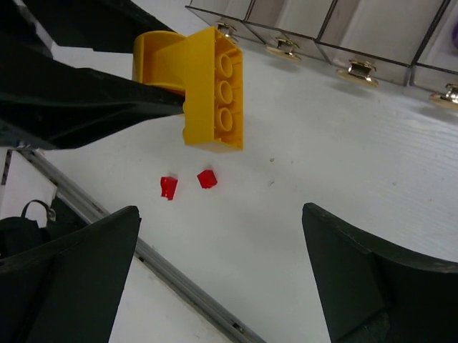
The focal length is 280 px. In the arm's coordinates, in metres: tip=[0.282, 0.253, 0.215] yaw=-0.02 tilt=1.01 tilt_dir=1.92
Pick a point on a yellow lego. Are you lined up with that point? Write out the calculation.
Yellow lego: at (197, 66)
Where the gripper would land if it went straight down: (312, 195)
Offset right in the image ≈ -0.012 m
Offset up in the image ≈ 0.078 m
Image right, in the arm's axes = (cos(yaw), sin(yaw)) = (cos(-0.02), sin(-0.02)) = (1.000, -0.020)
Image up, in the arm's axes = (-sin(yaw), cos(yaw)) = (0.020, 1.000)
Move = offset right × image right + offset up × image up = -0.012 × (1.000, -0.020) + 0.078 × (0.020, 1.000) = (-0.010, 0.078) m
Goal = tip + move = (0.282, 0.253) + (-0.010, 0.078) = (0.272, 0.331) m
Length of the move = √((-0.010)² + 0.078²) = 0.079 m
Lined up (within 0.02 m)? 0.079 ≥ 0.02, so no
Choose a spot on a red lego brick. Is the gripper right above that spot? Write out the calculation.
Red lego brick: at (207, 179)
Where the gripper would land if it went straight down: (312, 195)
Offset right in the image ≈ -0.130 m
Offset up in the image ≈ 0.021 m
Image right, in the arm's axes = (cos(yaw), sin(yaw)) = (cos(-0.02), sin(-0.02)) = (1.000, -0.020)
Image up, in the arm's axes = (-sin(yaw), cos(yaw)) = (0.020, 1.000)
Move = offset right × image right + offset up × image up = -0.130 × (1.000, -0.020) + 0.021 × (0.020, 1.000) = (-0.130, 0.024) m
Goal = tip + move = (0.282, 0.253) + (-0.130, 0.024) = (0.152, 0.277) m
Length of the move = √((-0.130)² + 0.024²) = 0.132 m
Lined up (within 0.02 m)? 0.132 ≥ 0.02, so no
